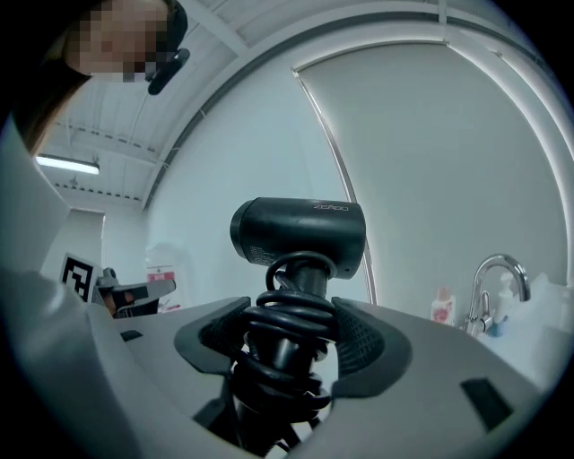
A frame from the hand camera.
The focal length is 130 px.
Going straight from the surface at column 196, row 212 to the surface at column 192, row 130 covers 150.2 cm.
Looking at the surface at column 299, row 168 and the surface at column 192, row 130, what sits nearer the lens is the surface at column 299, row 168.
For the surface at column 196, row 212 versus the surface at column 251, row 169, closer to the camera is the surface at column 251, row 169.
